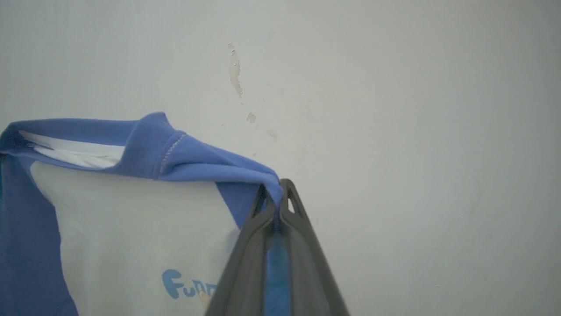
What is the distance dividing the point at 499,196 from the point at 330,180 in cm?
23.2

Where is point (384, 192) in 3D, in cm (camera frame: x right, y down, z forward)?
(14.7, 5.0, 30.2)

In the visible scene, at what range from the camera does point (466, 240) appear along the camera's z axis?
0.30 meters

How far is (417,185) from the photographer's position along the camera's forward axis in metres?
0.29

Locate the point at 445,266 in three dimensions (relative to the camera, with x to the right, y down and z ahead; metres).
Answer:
(0.245, 0.161, 0.310)

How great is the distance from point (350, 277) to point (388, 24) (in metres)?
0.38

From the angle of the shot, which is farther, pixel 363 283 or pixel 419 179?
pixel 363 283

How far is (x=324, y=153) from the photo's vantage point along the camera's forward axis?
0.30 m

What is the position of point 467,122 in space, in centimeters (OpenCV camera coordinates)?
(25.3, -4.8, 28.2)

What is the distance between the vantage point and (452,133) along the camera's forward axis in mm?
286

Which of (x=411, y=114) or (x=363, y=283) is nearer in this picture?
(x=411, y=114)

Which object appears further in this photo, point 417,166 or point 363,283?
point 363,283

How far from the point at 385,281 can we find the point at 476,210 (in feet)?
0.55

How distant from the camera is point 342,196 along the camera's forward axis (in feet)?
1.01

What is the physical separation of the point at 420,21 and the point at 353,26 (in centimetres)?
9.4

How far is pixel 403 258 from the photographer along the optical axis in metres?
0.32

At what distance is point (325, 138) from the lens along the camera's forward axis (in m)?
0.30

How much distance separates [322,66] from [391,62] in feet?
0.30

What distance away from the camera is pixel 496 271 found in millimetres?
296

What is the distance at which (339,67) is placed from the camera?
296mm

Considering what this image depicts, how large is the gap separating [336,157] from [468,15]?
266 mm
